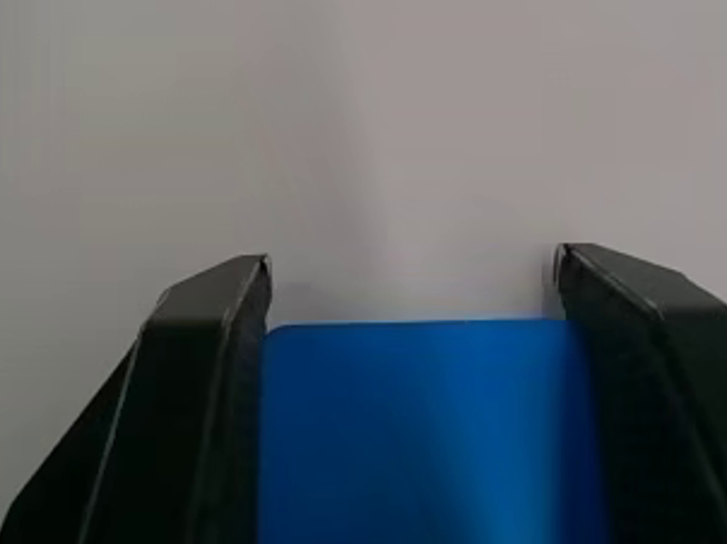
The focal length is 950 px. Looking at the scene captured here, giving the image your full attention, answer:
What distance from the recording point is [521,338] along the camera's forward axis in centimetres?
9.2

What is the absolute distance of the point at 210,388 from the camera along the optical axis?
0.070 metres

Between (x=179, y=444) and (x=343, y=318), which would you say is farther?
(x=343, y=318)

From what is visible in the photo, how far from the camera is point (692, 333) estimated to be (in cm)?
7.2

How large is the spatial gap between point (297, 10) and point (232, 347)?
0.216 ft

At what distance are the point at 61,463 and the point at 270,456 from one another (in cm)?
2.3

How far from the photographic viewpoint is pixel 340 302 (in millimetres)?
111

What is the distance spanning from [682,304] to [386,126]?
5.2 cm

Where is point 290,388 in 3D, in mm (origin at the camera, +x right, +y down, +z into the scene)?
(-7, 11, 91)

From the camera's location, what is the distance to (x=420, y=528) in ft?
0.279

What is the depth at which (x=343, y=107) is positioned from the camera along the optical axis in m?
0.120

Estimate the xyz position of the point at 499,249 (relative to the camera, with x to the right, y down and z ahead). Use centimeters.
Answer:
(1.6, -0.3, 11.1)

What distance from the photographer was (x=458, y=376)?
9.0 centimetres

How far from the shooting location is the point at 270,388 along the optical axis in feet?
0.298

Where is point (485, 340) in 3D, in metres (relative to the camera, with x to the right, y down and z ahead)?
(0.012, 0.006, 0.092)

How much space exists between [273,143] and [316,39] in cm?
1.6

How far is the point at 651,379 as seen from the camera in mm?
73

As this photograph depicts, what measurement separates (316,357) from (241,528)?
2.3 cm

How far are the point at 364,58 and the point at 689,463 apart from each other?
0.073 m
